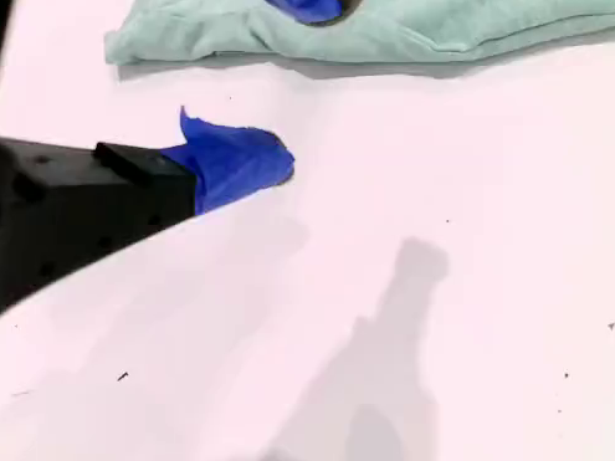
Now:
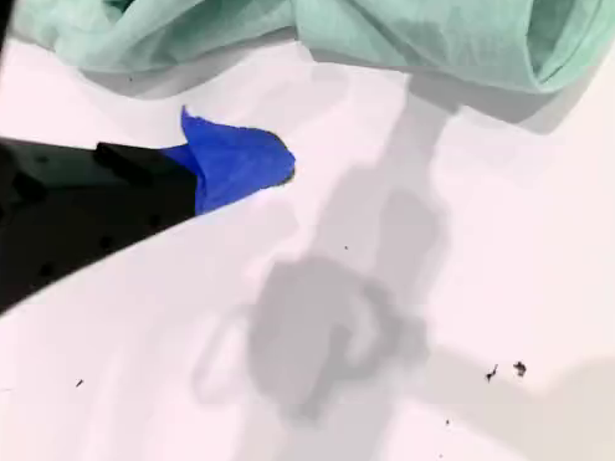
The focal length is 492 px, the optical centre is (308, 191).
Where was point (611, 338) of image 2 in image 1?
out of view
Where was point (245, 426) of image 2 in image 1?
[329, 410]
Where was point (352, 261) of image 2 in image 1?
[458, 237]
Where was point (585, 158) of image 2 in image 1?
out of view
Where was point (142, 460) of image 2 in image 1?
out of view
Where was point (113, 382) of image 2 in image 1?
[162, 381]
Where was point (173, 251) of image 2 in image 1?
[254, 246]
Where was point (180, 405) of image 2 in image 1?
[247, 397]
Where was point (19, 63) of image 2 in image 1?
[105, 96]
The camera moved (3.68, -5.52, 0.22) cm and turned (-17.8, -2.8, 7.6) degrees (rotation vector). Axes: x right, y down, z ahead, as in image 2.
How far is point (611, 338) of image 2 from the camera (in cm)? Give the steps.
In image 1: out of view, so can't triangulate
Depth ≈ 9.7 cm
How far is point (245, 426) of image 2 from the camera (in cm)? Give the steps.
In image 1: (329, 410)
Lens distortion: small
Corrected for the turn = (329, 410) rotated by (17.8, 2.8, -7.6) degrees = (368, 240)
Parallax in y = 240 - 426 = -186 px
Pixels from centre = 240 - 191 = 49 px
Depth = (focal length * move down - pixels from centre * move ahead) / parallax = (492 * (-5.52) - 49 * 0.22) / (-186) = (-2715.84 - 10.78) / (-186) = -2726.62 / (-186) = 14.7 cm
